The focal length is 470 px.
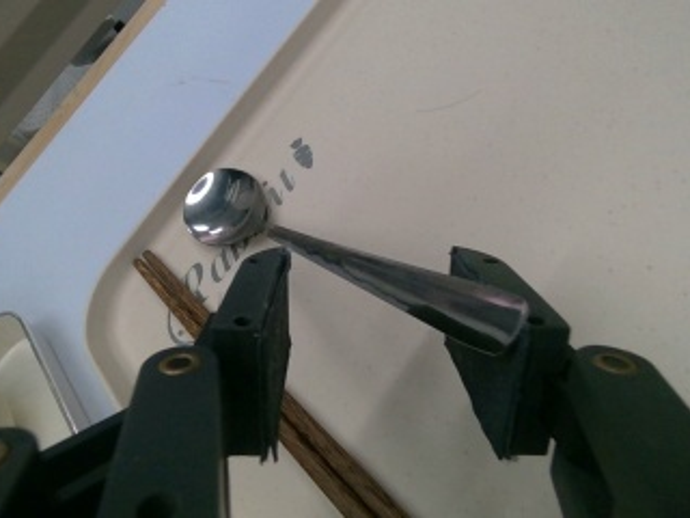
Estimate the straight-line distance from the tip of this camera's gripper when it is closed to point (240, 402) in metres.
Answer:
0.045

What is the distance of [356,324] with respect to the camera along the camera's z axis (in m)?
0.160

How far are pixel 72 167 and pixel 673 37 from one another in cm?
32.3

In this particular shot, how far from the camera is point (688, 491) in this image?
49 millimetres

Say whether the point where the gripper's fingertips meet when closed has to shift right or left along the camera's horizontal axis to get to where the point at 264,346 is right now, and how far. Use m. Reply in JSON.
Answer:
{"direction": "left", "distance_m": 0.018}

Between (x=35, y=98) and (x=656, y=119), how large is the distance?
144.2cm

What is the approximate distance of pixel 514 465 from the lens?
0.123 m

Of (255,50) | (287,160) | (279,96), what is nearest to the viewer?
(287,160)

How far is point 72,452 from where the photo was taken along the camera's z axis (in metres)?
0.063

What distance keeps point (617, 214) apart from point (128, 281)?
20.1cm

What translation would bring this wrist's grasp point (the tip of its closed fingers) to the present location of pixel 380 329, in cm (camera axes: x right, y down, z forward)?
(0.8, 1.6, 4.1)

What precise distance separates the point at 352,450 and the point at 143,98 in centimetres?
26.1

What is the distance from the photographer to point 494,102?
17.3 centimetres

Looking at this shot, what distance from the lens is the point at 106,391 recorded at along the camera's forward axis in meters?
0.201

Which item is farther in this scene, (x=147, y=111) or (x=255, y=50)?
(x=147, y=111)

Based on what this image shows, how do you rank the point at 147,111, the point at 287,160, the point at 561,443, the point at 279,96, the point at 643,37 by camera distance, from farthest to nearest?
the point at 147,111 → the point at 279,96 → the point at 287,160 → the point at 643,37 → the point at 561,443

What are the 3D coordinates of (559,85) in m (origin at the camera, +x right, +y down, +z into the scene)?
(0.074, -0.060, 0.165)

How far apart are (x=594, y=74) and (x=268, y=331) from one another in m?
0.145

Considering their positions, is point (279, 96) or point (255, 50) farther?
point (255, 50)

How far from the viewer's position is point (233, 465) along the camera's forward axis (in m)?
0.157

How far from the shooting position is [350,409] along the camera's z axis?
14.8cm

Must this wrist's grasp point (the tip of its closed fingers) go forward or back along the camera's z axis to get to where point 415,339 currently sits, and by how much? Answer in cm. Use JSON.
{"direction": "forward", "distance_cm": 3.5}

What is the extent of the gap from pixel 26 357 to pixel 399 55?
0.774 ft

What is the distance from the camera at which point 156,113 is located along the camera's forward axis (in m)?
0.282

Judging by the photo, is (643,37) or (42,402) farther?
(42,402)

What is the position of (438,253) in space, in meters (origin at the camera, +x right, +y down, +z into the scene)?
(0.031, -0.002, 0.158)

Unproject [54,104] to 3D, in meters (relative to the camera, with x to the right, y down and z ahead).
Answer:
(-0.984, -0.523, 1.528)
